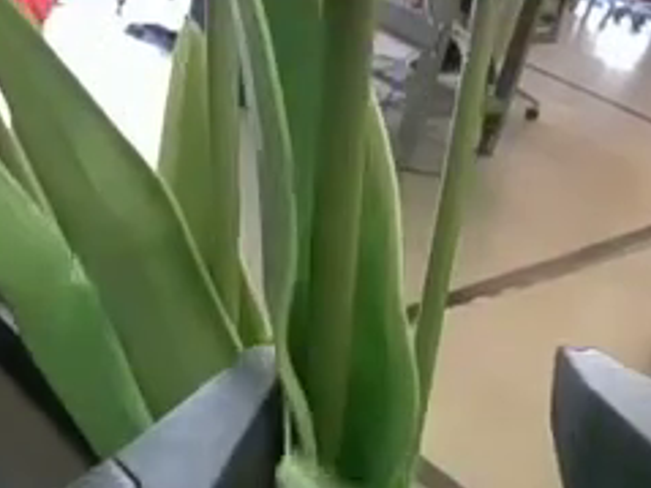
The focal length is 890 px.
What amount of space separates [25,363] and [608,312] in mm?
2374

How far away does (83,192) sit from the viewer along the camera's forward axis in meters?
0.12

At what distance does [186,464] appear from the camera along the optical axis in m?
0.07

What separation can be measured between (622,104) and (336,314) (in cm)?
507.2

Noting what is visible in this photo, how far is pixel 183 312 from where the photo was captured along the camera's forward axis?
125 millimetres

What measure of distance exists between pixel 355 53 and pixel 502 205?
3.18m

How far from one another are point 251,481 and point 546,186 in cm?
351.2

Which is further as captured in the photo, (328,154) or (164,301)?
(164,301)

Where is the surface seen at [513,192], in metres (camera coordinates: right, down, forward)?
(0.713, -0.197, 3.337)

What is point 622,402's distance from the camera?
87 millimetres

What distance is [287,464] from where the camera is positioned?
0.10 meters

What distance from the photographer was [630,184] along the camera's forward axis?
3738mm

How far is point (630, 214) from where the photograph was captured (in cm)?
343.3

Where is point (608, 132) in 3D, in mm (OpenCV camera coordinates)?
(1403, -553, 4337)

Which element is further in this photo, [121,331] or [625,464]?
[121,331]

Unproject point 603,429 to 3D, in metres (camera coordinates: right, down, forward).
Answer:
(0.028, 0.019, 0.089)

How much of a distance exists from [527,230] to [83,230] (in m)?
3.01

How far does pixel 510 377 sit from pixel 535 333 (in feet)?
0.87

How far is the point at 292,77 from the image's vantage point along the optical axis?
0.328ft

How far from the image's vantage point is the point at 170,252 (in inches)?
4.86

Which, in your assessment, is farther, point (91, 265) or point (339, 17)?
point (91, 265)
